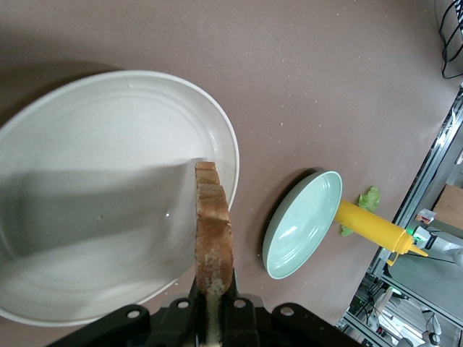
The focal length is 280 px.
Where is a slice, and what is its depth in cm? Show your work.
Position in the image: (213, 231)
Opposite edges: (197, 228), (231, 228)
Apparent span = 231 - 197 = 34 px
Actual span ≈ 1.6 cm
Depth = focal length · actual span / apparent span = 280 · 1.6 / 34 = 13.2 cm
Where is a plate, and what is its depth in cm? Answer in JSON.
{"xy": [87, 202], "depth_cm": 19.3}
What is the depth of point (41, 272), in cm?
18.6
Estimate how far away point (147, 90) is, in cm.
18.2
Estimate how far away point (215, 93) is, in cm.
24.3
